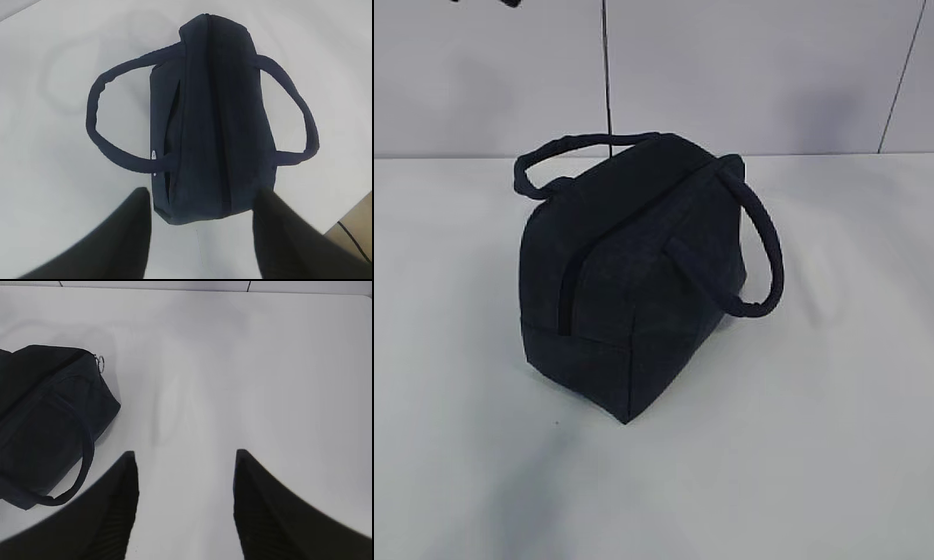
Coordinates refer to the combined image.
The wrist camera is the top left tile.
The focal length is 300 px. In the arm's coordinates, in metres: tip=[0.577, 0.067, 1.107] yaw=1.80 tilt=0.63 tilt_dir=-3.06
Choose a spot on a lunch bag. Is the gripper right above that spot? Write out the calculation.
Lunch bag: at (209, 114)
Spot straight below the gripper: (178, 206)
Error right in the picture ~ 0.030 m
Error up in the picture ~ 0.096 m
Picture right, in the arm's axes = (cos(yaw), sin(yaw)) = (cos(1.80), sin(1.80)) = (-0.227, 0.974)
Picture up, in the arm's axes = (-sin(yaw), cos(yaw)) = (-0.974, -0.227)
Move = error right * picture right + error up * picture up = 0.030 * (-0.227, 0.974) + 0.096 * (-0.974, -0.227) = (-0.100, 0.007) m
Target = tip + move = (0.577, 0.067) + (-0.100, 0.007) = (0.477, 0.074) m
Length of the move = sqrt((-0.100)**2 + 0.007**2) = 0.100 m
Lined up (within 0.02 m)? 0.100 >= 0.02, so no
